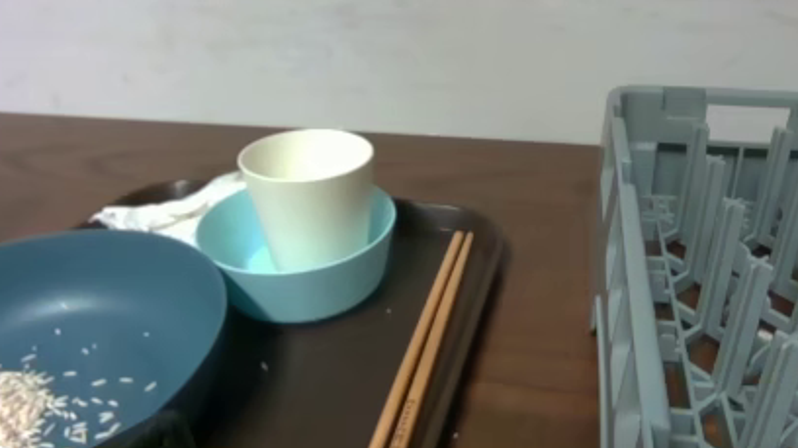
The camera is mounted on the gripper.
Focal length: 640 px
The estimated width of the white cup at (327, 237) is 2.5 in.
